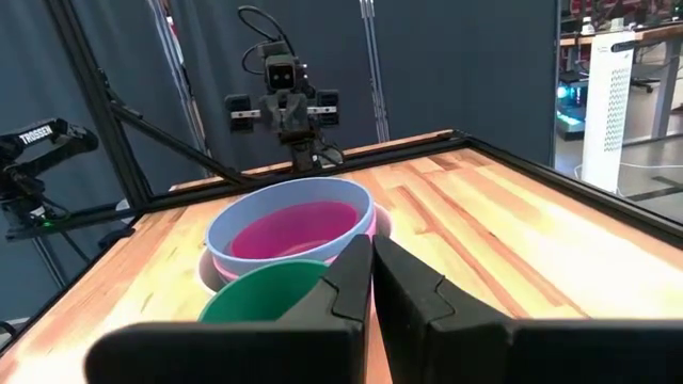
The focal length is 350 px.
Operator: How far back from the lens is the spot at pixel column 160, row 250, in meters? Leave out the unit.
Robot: 0.549
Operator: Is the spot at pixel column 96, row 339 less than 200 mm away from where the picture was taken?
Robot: no
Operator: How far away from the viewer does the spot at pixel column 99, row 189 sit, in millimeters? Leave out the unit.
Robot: 1369
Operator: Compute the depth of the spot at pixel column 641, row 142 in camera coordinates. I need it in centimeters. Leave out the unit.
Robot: 287.2
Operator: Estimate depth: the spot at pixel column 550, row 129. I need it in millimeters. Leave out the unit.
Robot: 1468
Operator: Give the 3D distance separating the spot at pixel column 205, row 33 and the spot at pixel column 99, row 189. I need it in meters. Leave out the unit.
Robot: 0.749
